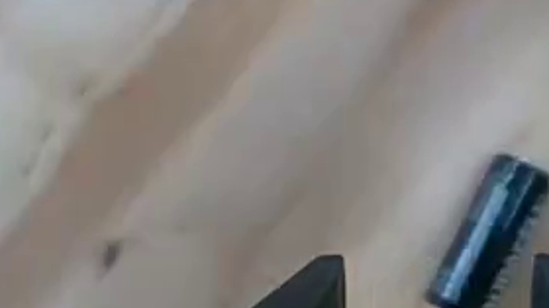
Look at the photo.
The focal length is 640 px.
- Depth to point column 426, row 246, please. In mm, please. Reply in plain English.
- Point column 426, row 246 is at a depth of 137 millimetres.
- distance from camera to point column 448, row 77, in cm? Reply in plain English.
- The distance between the lens and point column 448, row 77 is 13.8 centimetres.
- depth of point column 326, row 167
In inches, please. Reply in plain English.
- The estimated depth of point column 326, row 167 from the camera is 5.5 inches.
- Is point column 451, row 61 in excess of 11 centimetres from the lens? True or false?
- True
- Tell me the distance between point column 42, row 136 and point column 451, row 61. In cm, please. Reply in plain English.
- Point column 42, row 136 and point column 451, row 61 sit about 9.0 centimetres from each other.
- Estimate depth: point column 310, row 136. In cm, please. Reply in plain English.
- Relative to the camera, point column 310, row 136 sits at a depth of 14.1 centimetres.
